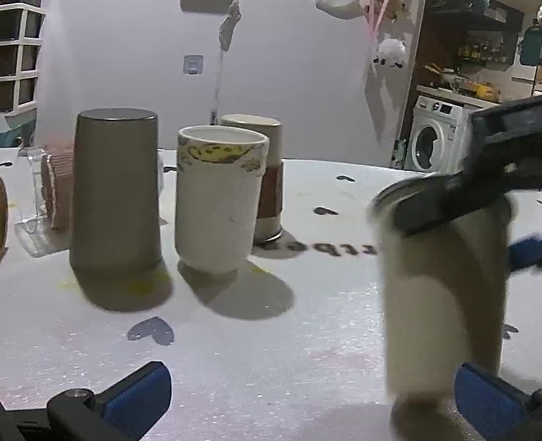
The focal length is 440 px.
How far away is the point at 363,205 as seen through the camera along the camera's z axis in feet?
1.780

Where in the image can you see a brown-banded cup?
(266,182)

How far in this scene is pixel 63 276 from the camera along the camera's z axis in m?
0.299

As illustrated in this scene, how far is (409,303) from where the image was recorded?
0.594 feet

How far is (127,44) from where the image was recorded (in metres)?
1.160

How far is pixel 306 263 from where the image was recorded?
14.39 inches

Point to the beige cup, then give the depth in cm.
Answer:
(436, 300), 17.4 cm

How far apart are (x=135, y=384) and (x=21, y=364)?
140 mm

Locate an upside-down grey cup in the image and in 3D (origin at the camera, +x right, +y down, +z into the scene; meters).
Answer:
(115, 198), at (-0.110, -0.017, 0.295)

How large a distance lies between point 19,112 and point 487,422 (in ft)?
4.039

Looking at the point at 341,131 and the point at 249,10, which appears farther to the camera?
the point at 341,131

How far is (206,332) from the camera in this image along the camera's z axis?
0.261m

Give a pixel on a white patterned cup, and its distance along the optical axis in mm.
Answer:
[220,198], 299 mm

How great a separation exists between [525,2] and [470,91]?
0.800 m

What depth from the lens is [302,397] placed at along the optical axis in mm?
215

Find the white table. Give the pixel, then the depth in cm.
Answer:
(290, 329), 27.3 cm

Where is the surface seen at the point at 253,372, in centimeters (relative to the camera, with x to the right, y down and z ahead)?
(-1.1, 8.3, 23.0)

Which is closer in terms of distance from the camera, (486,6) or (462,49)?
(486,6)

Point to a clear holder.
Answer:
(43,198)

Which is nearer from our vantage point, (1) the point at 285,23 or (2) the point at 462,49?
(1) the point at 285,23

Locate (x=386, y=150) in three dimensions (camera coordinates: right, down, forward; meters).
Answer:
(0.374, -0.234, 1.395)

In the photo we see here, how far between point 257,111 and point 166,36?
1.183 ft

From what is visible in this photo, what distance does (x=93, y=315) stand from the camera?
0.854 ft
